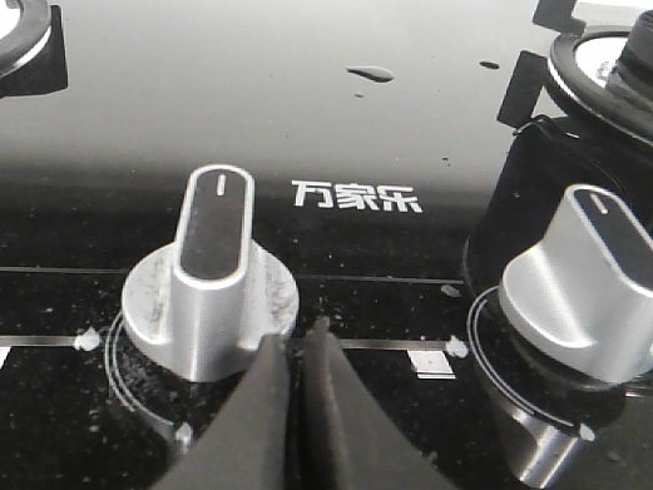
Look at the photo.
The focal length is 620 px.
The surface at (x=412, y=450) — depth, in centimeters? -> 7.9 cm or so.
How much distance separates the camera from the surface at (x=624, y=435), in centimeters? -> 16.4 cm from the camera.
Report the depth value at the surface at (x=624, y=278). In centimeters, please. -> I'd say 14.4 cm.
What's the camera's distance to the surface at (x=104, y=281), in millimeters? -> Looks like 174 mm.
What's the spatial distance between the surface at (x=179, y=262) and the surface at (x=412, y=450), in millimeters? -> I get 65 mm.
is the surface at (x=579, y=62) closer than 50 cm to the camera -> Yes
